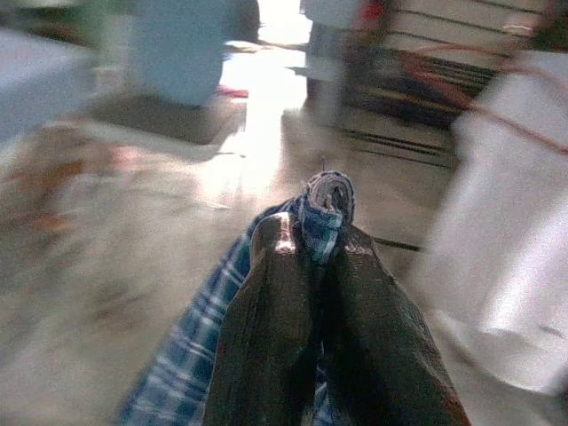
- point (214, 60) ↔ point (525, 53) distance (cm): 71.4
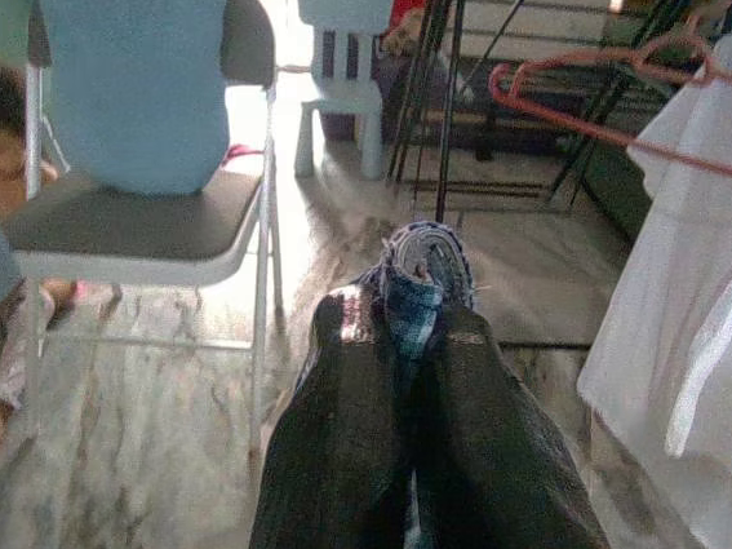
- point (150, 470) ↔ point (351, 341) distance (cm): 92.8
